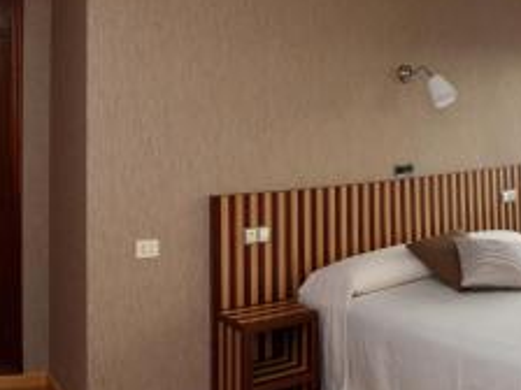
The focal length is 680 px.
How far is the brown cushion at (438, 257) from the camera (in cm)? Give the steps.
Endpoints: (453, 232), (454, 289)
Actual span: about 30.0 cm
Span in the image = sqrt((454 - 453)^2 + (289 - 232)^2) = 57 px
Distance = focal length * actual span / span in the image = 680 * 30.0 / 57 = 357.9 cm
